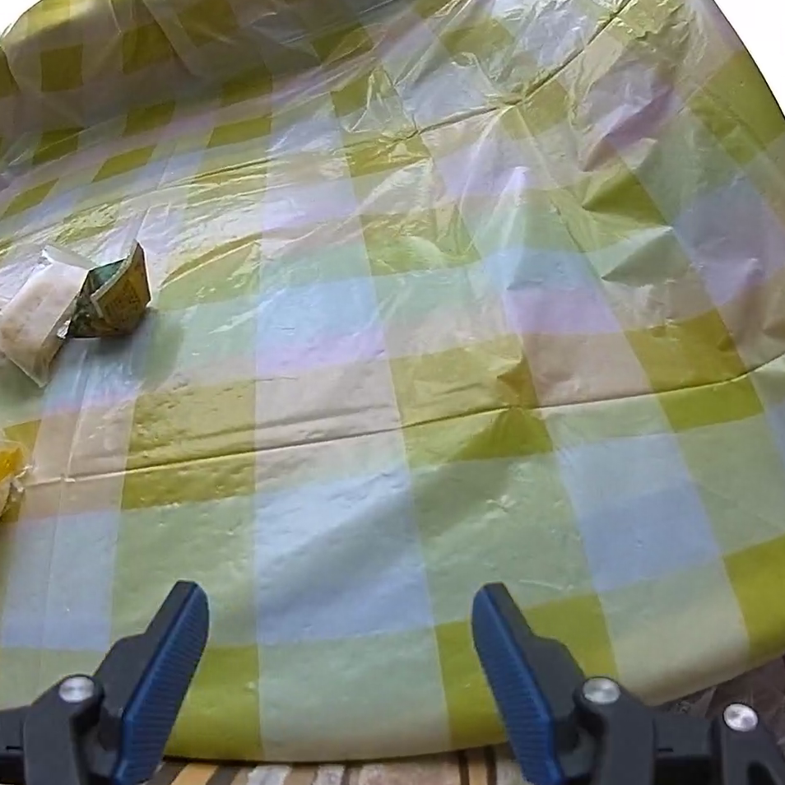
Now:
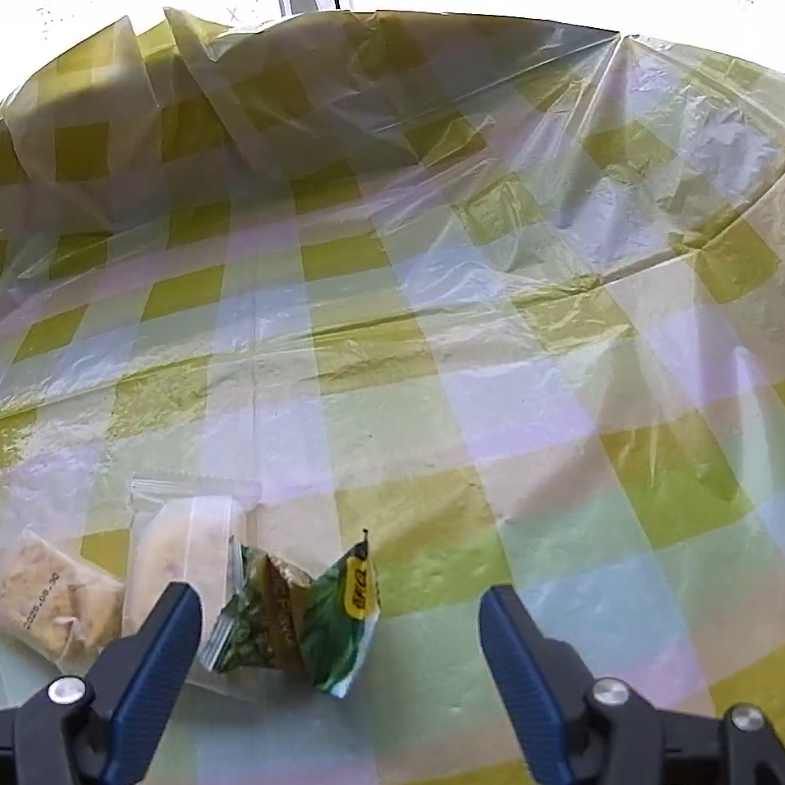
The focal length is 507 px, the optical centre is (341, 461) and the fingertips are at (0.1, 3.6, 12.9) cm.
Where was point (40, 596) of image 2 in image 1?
out of view
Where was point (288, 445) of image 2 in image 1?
[155, 235]
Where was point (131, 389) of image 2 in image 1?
[72, 222]
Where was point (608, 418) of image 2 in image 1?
[374, 207]
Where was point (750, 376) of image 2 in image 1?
[521, 183]
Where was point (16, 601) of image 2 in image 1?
out of view
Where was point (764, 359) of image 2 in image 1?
[543, 174]
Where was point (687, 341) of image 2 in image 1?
[470, 162]
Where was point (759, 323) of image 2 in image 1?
[548, 151]
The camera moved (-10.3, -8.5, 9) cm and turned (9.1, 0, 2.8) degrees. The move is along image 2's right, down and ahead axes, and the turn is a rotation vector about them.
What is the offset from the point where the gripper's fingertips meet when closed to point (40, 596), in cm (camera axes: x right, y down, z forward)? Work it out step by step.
In image 1: out of view, so can't triangulate
Depth ≈ 16.3 cm
Right of the camera ≈ -11.4 cm
Down from the camera ≈ 5.1 cm
Offset = (right, down, depth) - fingertips = (-11.4, 5.1, 16.3) - (0.1, 3.6, 12.9) = (-11.5, 1.5, 3.4) cm
Between the fingers? no
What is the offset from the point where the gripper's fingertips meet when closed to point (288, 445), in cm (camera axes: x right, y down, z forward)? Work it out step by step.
In image 1: (155, 235)
Lens distortion: too large to triangulate
Depth ≈ 21.6 cm
Right of the camera = (x - centre x) * depth / focal length = (288 - 341) * 21.6 / 507 = -2.3 cm
Down from the camera = (y - centre y) * depth / focal length = (445 - 461) * 21.6 / 507 = -0.7 cm
Offset = (right, down, depth) - fingertips = (-2.3, -0.7, 21.6) - (0.1, 3.6, 12.9) = (-2.4, -4.3, 8.7) cm
Between the fingers? no
